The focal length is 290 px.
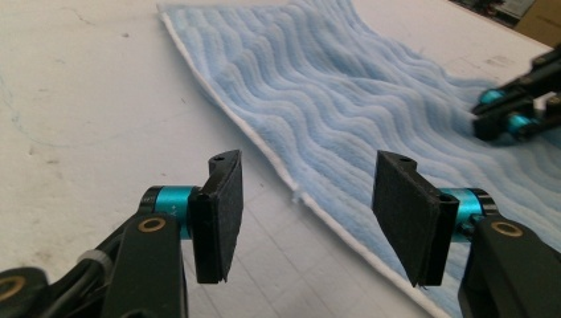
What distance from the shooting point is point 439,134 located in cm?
22.6

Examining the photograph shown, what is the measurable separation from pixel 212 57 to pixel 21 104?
0.417 ft

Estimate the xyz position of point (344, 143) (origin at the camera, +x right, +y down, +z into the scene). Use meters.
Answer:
(0.044, -0.011, 0.200)

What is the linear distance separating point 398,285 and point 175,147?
0.474ft

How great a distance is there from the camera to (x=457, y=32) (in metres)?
0.41

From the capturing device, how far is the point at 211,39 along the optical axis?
0.24 m

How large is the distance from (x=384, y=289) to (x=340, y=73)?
0.18 meters

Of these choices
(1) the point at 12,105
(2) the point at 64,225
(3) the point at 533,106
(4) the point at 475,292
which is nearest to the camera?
(4) the point at 475,292

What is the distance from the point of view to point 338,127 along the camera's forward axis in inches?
8.10

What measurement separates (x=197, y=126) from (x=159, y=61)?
0.08 m

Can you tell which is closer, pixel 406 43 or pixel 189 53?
pixel 189 53

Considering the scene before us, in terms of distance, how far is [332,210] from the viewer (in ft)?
0.54

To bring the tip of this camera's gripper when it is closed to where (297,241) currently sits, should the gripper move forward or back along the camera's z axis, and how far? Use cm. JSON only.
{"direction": "forward", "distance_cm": 3.3}

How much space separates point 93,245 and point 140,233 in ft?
0.28

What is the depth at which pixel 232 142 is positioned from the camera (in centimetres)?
18.5

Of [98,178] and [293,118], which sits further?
[293,118]

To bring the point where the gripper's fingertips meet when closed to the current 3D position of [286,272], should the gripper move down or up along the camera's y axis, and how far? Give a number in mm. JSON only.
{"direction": "down", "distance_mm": 46}

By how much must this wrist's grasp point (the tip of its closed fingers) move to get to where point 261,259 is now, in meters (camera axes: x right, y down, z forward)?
(-0.019, 0.040, 0.024)

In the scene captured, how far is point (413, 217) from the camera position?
0.08 metres

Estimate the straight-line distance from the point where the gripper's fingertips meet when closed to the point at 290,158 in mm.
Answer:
70

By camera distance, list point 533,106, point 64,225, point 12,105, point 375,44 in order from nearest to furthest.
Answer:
1. point 64,225
2. point 12,105
3. point 533,106
4. point 375,44

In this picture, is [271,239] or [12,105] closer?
[271,239]

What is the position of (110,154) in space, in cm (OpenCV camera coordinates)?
(-9.7, -0.3, 16.2)

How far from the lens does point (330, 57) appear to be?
10.19 inches

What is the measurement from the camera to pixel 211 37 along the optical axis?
24.4cm

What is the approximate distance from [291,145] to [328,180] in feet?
0.11

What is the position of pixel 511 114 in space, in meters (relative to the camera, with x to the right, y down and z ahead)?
(0.173, -0.033, 0.213)
